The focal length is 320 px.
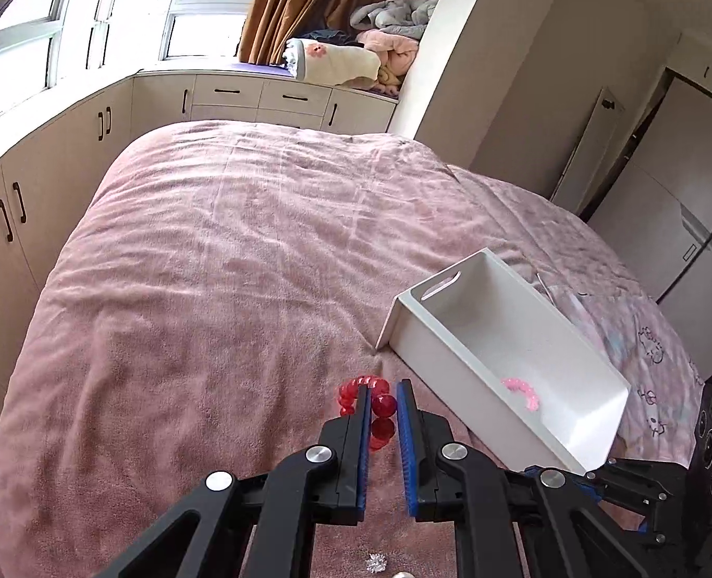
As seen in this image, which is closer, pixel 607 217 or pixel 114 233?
pixel 114 233

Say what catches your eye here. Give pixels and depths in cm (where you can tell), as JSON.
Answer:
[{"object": "patterned blanket", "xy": [651, 343], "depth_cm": 66.5}, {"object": "red bead bracelet", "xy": [382, 406]}]

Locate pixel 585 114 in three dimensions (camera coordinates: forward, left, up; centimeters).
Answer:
(150.4, -150.2, 122.3)

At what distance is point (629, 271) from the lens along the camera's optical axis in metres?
0.988

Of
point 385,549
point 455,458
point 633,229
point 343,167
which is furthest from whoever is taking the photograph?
point 633,229

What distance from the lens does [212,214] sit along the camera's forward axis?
457mm

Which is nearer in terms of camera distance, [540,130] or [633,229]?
[540,130]

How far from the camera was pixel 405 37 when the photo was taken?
1.332 m

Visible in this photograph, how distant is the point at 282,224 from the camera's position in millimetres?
486

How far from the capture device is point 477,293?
0.450 meters

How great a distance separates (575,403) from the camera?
362 millimetres

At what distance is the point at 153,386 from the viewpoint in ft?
0.859

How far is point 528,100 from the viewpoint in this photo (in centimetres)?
140.5

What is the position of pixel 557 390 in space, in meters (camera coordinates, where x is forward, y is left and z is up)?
(0.382, -0.293, -0.145)

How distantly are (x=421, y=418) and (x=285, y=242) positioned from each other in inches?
15.81

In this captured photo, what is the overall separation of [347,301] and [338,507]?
13.93 inches

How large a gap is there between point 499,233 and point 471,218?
0.065 metres

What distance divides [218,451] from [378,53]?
1846mm
